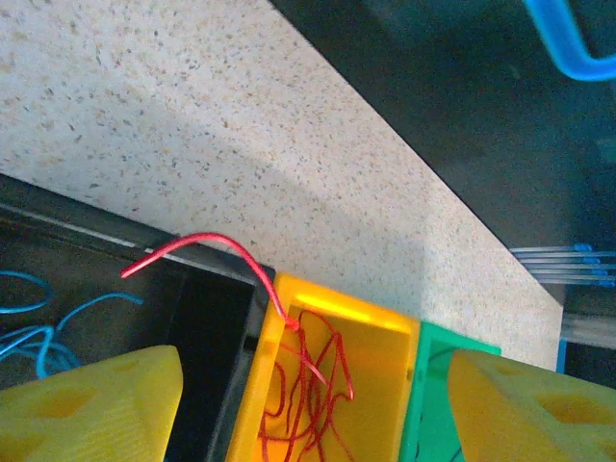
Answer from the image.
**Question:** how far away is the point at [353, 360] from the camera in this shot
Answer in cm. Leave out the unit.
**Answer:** 26.1

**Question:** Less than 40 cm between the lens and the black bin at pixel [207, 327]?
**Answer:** yes

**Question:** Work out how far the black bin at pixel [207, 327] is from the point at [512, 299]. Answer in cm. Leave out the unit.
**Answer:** 47.1

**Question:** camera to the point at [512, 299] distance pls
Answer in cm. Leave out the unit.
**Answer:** 51.4

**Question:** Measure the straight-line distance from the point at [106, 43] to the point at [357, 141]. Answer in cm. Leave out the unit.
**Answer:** 20.0

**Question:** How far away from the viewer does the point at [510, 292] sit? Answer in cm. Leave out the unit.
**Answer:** 51.0

